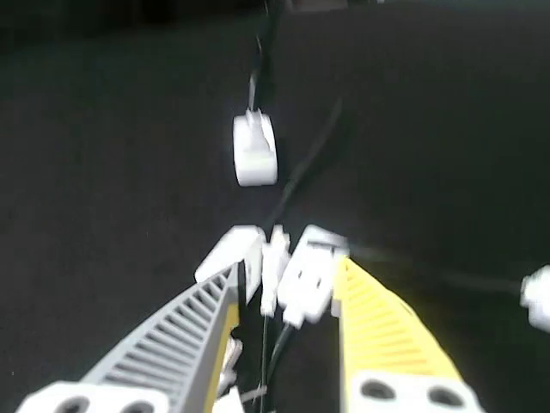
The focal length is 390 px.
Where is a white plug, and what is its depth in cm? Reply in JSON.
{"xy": [276, 251], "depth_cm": 22.9}
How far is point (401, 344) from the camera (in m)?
0.090
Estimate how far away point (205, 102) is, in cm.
30.6
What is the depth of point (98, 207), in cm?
26.4
